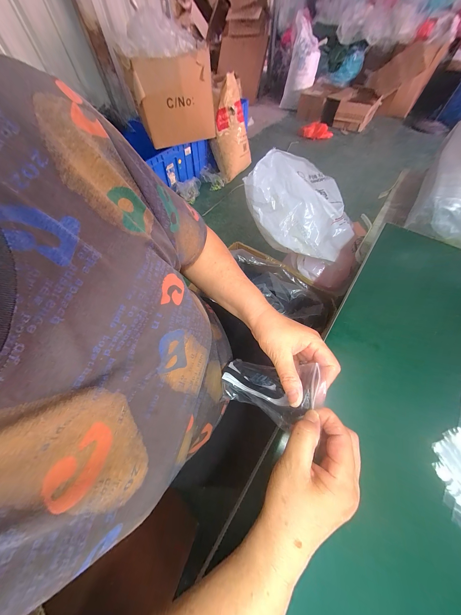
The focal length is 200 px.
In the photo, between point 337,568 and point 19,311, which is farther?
point 337,568

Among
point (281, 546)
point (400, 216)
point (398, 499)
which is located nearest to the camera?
point (281, 546)

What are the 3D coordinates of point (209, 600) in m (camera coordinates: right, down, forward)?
(-0.017, 0.237, 0.161)

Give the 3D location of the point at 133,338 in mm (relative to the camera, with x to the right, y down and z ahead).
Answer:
(-85, 27, 174)

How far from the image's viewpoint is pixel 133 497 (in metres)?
0.170

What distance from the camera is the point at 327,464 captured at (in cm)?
18.7

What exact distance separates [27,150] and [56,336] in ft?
0.382

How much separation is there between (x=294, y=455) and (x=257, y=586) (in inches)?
3.68

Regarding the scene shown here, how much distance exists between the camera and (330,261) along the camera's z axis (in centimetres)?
76.5

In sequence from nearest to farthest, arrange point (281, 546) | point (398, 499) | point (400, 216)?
point (281, 546), point (398, 499), point (400, 216)

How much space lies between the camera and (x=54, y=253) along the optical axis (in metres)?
0.125

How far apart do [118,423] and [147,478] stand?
2.45 inches

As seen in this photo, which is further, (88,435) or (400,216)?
(400,216)

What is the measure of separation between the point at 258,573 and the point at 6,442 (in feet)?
0.683

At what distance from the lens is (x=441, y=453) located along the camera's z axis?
25.2 centimetres

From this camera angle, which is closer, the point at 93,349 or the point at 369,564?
the point at 93,349

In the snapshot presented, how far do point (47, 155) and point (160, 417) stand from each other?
226 mm

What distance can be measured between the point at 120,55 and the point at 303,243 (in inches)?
67.82

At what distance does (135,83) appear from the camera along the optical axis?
128.8cm

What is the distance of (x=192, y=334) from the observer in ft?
0.756

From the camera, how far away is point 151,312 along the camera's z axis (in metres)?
0.188

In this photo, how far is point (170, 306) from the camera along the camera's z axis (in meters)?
0.215

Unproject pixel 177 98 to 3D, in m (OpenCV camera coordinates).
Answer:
(-0.386, -1.522, 1.448)
